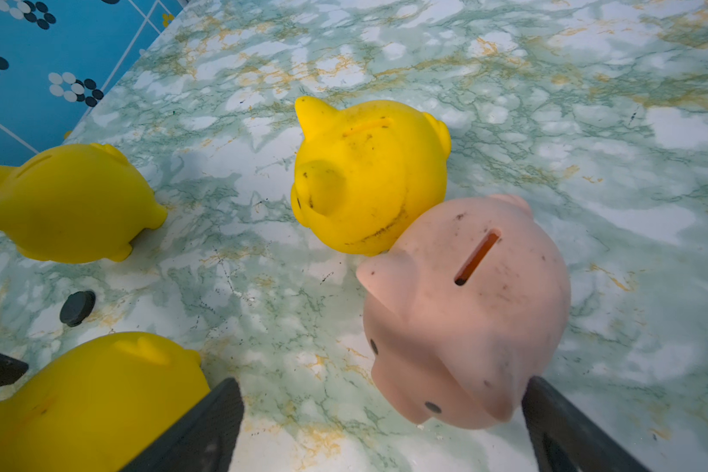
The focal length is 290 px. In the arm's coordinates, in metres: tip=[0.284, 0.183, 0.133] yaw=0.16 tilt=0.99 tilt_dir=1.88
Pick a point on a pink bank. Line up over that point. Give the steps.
Pink bank: at (465, 307)
Where the gripper would land: (399, 397)
Offset right in the picture ≈ 0.033 m
Offset up in the picture ≈ 0.031 m
Picture right, in the arm's axes = (cos(yaw), sin(yaw)) = (cos(0.16), sin(0.16)) = (0.987, 0.159)
Picture up, in the arm's axes = (-sin(yaw), cos(yaw)) = (-0.159, 0.987)
Move = offset right × picture right + offset up × picture up = 0.033 × (0.987, 0.159) + 0.031 × (-0.159, 0.987) = (0.028, 0.036) m
Goal = tip + move = (0.284, 0.183) + (0.028, 0.036) = (0.312, 0.219) m
Length of the move = √(0.028² + 0.036²) = 0.046 m
Lined up to begin with (within 0.02 m)? 0.046 ≥ 0.02, so no
